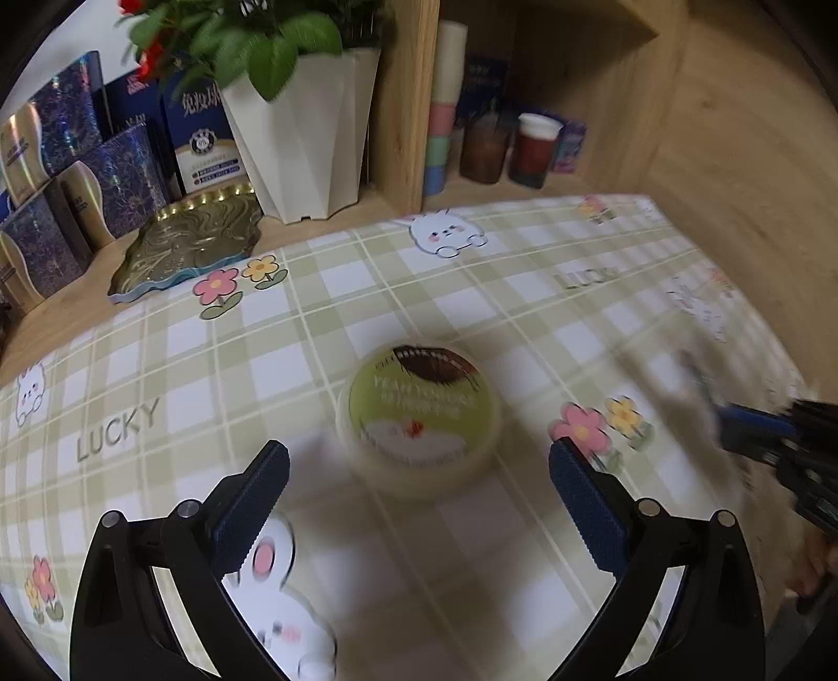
Tell me the width of the round yogurt tub in the real world. Report lengths in metres. A rough figure will do.
0.08

